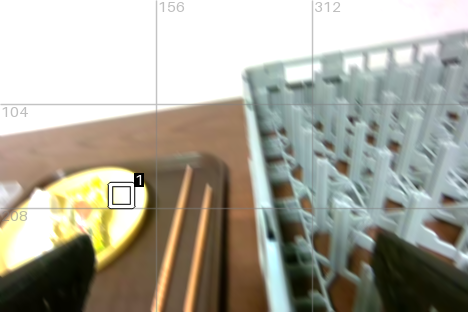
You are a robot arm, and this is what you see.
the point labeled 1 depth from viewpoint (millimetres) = 381
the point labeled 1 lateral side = left
